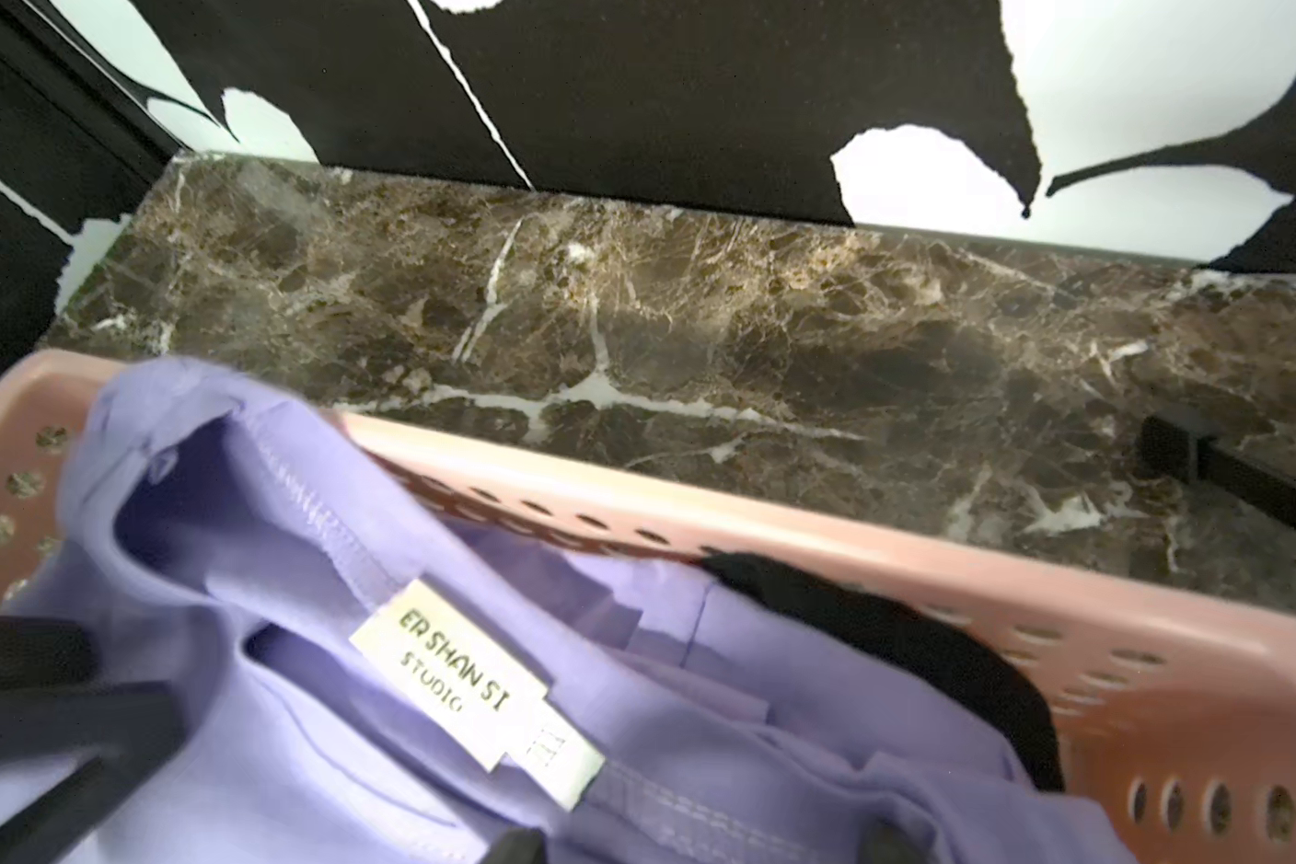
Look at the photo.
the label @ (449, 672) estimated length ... 5.2 cm.
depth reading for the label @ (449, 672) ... 12.0 cm.
